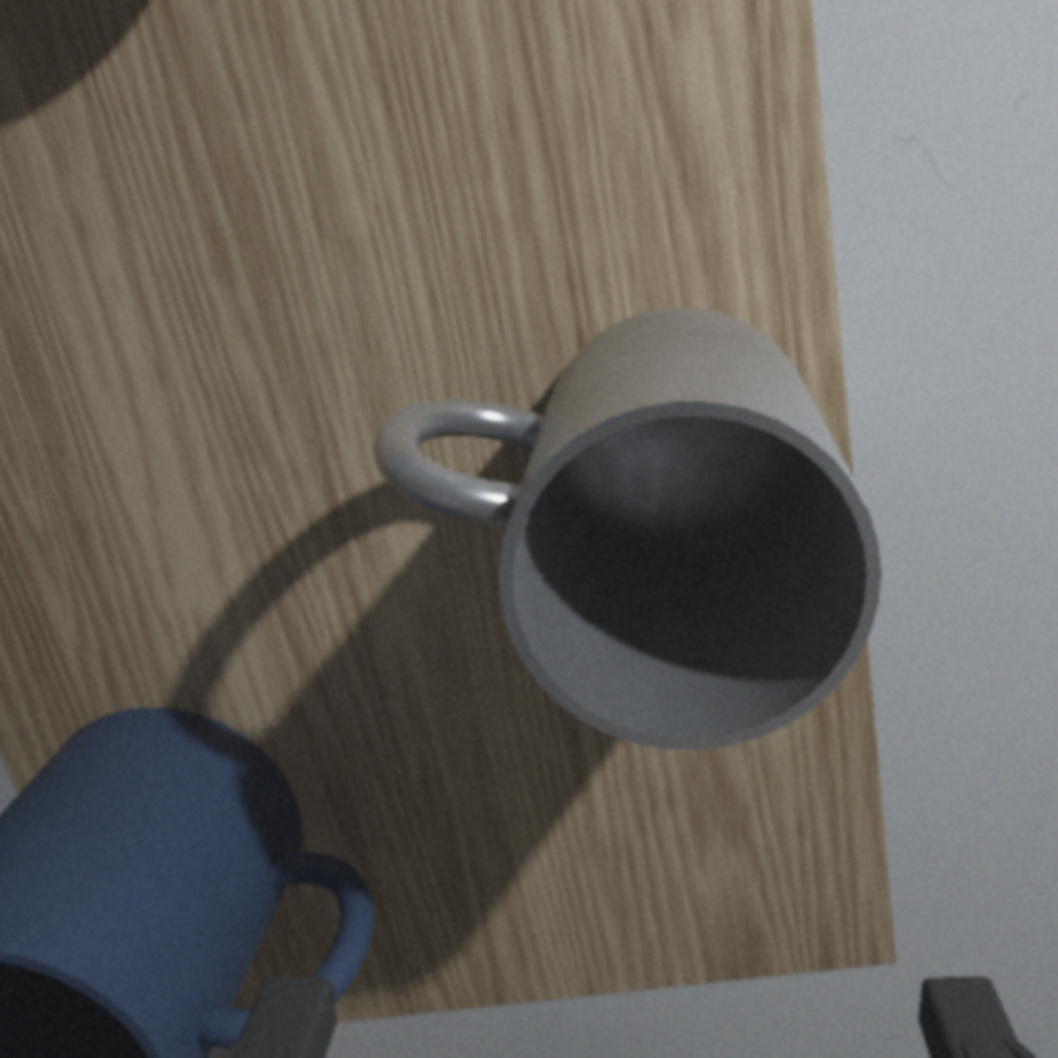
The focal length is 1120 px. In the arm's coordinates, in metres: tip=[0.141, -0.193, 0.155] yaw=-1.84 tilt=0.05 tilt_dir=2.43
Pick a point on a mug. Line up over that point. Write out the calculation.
Mug: at (666, 532)
Going straight down, the gripper lands at: (642, 484)
Offset right in the image ≈ 0.007 m
Offset up in the image ≈ -0.015 m
Image right, in the arm's axes = (cos(yaw), sin(yaw)) = (cos(-1.84), sin(-1.84)) = (-0.266, -0.964)
Image up, in the arm's axes = (-sin(yaw), cos(yaw)) = (0.964, -0.266)
Move = offset right × image right + offset up × image up = 0.007 × (-0.266, -0.964) + (-0.015) × (0.964, -0.266) = (-0.016, -0.003) m
Target = tip + move = (0.141, -0.193) + (-0.016, -0.003) = (0.125, -0.196) m
Length of the move = √((-0.016)² + (-0.003)²) = 0.016 m
Already lined up (within 0.02 m)? 0.016 < 0.02, so yes
